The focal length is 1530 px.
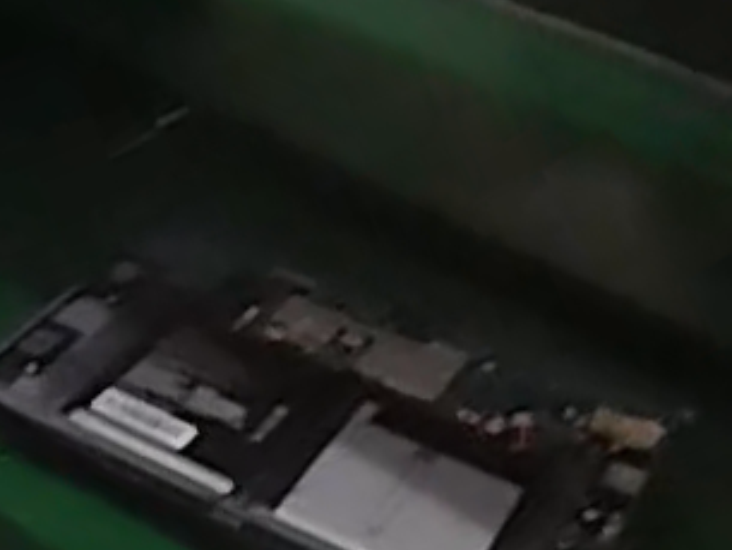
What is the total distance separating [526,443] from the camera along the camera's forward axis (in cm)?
64.2

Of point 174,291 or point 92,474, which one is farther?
point 174,291

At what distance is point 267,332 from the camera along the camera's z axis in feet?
2.217

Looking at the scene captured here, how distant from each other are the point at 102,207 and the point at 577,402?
357 millimetres

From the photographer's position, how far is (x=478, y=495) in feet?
1.994

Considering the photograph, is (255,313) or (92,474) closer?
(92,474)

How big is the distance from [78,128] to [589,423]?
0.369m

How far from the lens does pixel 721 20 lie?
1.482m

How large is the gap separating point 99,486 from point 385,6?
58.8cm

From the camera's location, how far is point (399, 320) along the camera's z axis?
702 mm

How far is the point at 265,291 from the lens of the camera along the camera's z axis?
27.24 inches

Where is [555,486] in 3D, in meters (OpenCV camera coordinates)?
(0.072, 0.082, 0.622)

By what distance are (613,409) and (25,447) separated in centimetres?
24.3

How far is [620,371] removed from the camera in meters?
0.690

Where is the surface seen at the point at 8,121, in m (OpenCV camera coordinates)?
(-0.204, -0.087, 0.855)

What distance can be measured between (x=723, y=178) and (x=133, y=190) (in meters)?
0.358

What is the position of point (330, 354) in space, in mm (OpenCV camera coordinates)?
(-16, 34, 673)

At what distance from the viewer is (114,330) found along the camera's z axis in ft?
2.167

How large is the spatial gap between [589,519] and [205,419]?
0.152m

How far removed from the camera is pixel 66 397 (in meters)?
0.620
